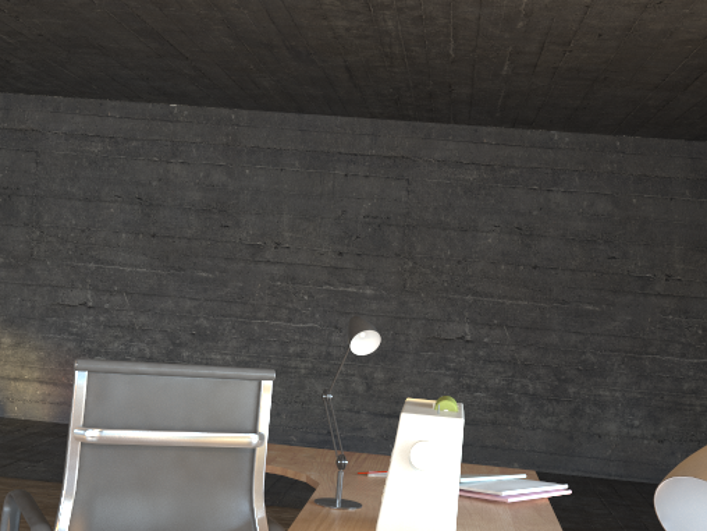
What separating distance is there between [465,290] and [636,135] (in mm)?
1750

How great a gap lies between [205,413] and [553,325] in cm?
706

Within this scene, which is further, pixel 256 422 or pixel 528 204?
pixel 528 204

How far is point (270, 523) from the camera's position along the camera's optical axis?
273 cm

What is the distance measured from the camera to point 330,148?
379 inches

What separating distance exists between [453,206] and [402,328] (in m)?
1.01

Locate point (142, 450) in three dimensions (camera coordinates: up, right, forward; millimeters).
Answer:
(-389, -445, 2594)

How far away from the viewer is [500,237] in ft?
31.2

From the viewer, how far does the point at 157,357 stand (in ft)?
31.8

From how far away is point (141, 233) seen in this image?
9.73 metres

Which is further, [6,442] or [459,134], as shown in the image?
[459,134]

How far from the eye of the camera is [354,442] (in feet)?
31.4

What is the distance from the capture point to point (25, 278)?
32.2 feet

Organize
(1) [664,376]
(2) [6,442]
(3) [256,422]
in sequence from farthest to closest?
(1) [664,376], (2) [6,442], (3) [256,422]

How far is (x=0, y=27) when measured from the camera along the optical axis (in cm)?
698

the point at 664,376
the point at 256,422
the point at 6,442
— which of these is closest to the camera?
the point at 256,422

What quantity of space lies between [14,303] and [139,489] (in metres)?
7.56

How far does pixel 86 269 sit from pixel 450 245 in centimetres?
289

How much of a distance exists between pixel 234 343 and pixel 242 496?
7.00 meters

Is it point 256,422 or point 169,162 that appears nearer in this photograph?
point 256,422

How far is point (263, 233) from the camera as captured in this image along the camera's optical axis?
9.65 meters

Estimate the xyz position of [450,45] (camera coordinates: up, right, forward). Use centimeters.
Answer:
(117, 51, 649)

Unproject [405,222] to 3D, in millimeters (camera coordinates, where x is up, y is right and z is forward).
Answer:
(338, 404, 9563)
